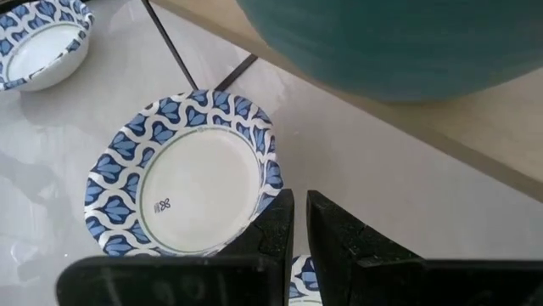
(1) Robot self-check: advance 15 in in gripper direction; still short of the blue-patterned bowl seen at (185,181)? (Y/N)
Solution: N
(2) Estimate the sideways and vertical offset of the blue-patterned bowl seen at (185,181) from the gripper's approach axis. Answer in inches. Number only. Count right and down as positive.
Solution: -4.2, 2.8
